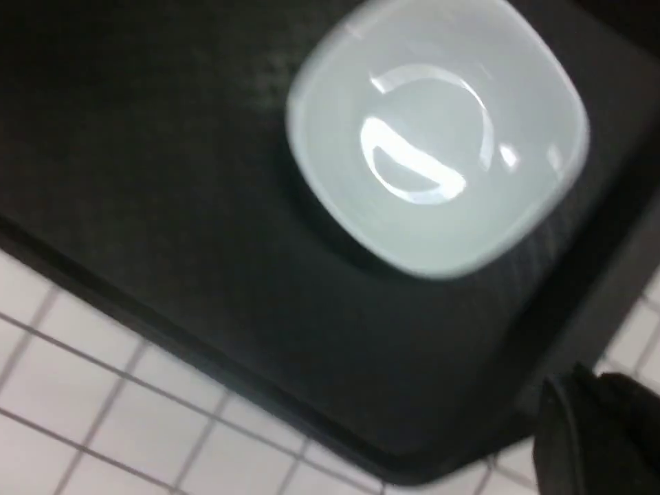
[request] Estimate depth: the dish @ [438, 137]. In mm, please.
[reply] about 320 mm
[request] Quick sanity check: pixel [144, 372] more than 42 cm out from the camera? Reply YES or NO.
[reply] NO
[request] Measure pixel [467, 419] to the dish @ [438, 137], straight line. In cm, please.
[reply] about 15.1 cm
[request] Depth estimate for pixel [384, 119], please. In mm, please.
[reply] about 314 mm
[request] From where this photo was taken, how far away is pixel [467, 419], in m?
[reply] about 0.332 m
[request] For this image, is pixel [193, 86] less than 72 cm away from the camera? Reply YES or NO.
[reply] YES
